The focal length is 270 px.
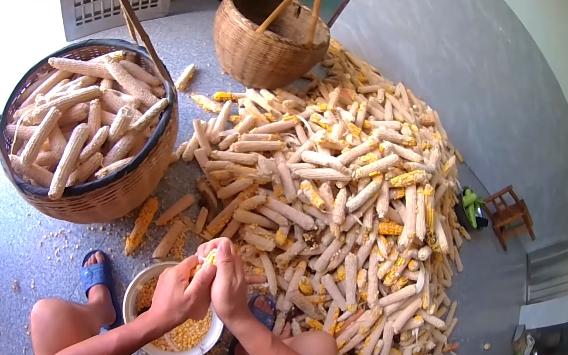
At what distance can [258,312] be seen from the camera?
2.582ft

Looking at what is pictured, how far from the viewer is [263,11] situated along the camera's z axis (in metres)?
1.252

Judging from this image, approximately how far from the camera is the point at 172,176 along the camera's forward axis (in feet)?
3.066

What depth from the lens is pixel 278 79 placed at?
114.2 cm

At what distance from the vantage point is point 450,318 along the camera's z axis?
3.961 feet

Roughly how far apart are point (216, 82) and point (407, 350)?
147.3cm

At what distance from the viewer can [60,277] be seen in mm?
606

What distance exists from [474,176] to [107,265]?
2826 mm

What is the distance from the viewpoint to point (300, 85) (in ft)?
4.763

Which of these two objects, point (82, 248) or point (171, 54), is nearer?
point (82, 248)

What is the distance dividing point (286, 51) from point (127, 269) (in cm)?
97.4

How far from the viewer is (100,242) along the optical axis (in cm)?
72.3

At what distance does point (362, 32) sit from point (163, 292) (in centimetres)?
198.6

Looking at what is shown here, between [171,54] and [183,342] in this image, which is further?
[171,54]

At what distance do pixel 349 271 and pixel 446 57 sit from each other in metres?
1.737

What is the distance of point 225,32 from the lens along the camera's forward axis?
38.13 inches

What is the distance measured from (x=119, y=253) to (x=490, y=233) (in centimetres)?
256.7

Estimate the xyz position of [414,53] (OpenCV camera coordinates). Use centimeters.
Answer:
(96.3, -93.8, 166.3)

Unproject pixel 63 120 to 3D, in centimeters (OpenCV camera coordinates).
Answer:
(-49.3, -15.0, 45.0)

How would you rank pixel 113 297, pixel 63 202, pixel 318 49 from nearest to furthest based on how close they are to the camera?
1. pixel 63 202
2. pixel 113 297
3. pixel 318 49

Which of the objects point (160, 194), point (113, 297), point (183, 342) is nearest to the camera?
point (183, 342)

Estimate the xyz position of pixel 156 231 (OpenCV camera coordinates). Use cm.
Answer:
(-42.9, 17.5, 81.8)
